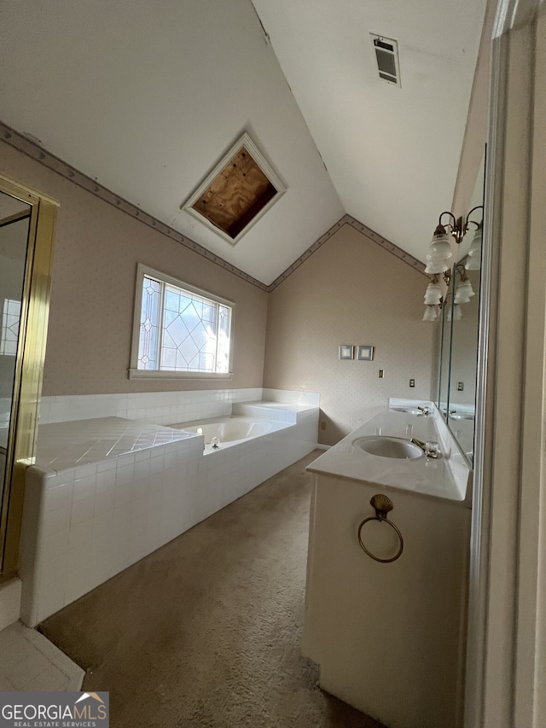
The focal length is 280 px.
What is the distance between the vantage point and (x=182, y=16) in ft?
5.43

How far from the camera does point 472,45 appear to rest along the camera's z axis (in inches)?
46.7

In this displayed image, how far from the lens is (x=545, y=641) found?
525mm

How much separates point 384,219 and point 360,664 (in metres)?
3.76

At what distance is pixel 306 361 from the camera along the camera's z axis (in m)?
4.31

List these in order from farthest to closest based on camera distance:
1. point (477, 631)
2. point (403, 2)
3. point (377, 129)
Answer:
1. point (377, 129)
2. point (403, 2)
3. point (477, 631)

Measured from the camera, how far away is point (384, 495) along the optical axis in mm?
894

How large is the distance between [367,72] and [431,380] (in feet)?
9.97

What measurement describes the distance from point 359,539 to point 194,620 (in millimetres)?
969

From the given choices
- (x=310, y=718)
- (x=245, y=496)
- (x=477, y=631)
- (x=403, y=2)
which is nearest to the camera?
(x=477, y=631)

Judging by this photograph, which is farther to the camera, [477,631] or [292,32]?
[292,32]

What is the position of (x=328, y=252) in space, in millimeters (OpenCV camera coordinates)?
(823, -1671, 4195)

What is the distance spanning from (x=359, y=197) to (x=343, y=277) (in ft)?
3.46

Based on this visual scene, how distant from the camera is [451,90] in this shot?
139 cm

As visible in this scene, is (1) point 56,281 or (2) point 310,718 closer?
(2) point 310,718

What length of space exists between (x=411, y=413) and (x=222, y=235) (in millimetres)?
2895

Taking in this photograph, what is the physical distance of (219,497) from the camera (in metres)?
2.28

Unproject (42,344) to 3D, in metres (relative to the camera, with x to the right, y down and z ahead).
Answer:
(-1.13, -0.10, 1.38)

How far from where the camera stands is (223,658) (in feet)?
3.68

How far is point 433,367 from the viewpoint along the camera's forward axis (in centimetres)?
348

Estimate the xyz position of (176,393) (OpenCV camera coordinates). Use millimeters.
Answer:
(-1076, 322, 3117)

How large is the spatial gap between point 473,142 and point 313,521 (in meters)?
1.89

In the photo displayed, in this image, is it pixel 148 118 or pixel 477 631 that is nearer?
pixel 477 631
